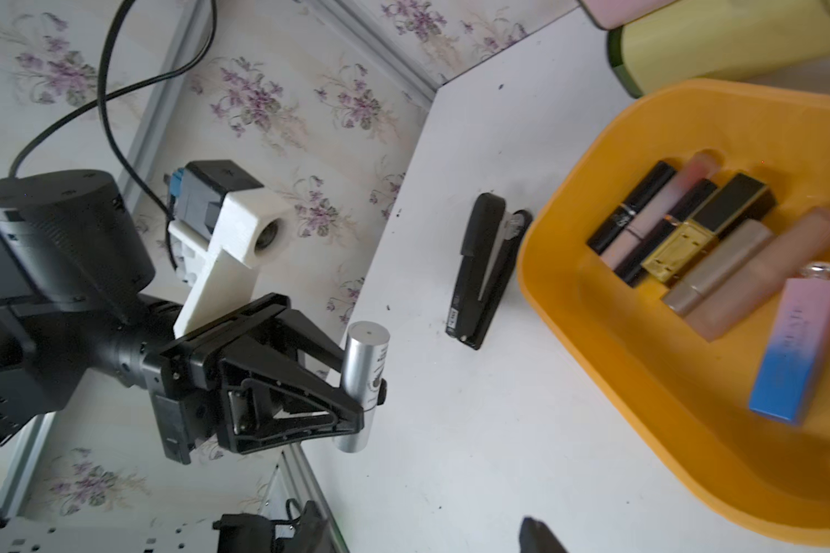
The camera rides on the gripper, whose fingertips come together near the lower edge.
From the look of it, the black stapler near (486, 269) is 0.392 m from the camera.
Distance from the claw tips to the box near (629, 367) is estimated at 0.219 m.
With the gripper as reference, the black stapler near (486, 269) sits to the right.
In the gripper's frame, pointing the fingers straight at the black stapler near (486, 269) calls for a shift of 0.070 m to the right and 0.035 m down.
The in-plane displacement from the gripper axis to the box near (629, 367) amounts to 0.145 m to the right and 0.049 m down.
